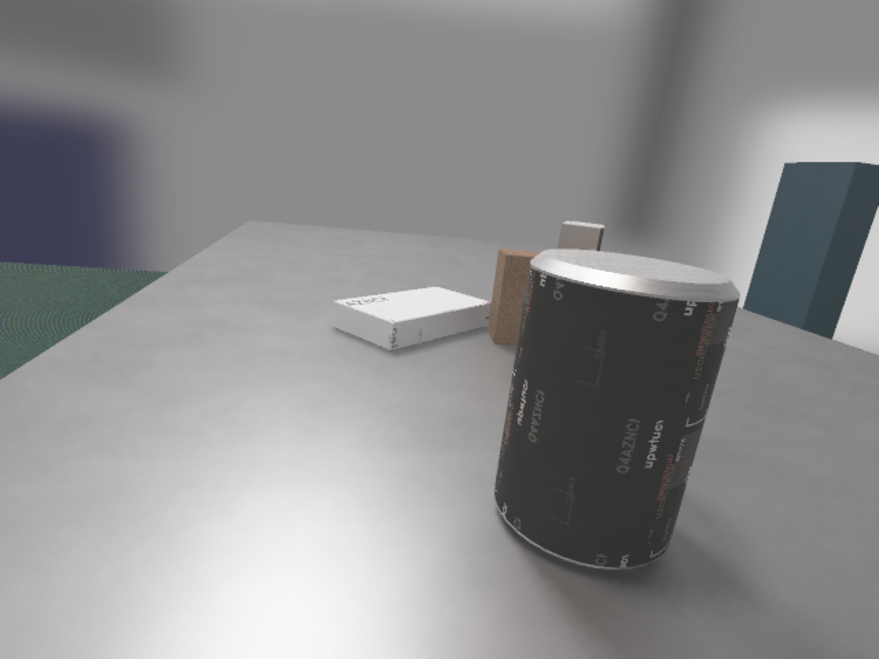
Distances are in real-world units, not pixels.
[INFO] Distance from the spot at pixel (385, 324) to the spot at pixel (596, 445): 246 mm
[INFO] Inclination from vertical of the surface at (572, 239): 0 deg
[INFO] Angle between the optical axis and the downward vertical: 73 deg
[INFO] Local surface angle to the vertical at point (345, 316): 0 deg
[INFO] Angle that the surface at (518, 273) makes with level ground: 90 deg
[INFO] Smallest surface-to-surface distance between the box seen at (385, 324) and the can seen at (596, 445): 172 mm
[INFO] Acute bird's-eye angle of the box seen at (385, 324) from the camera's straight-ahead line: 39 deg
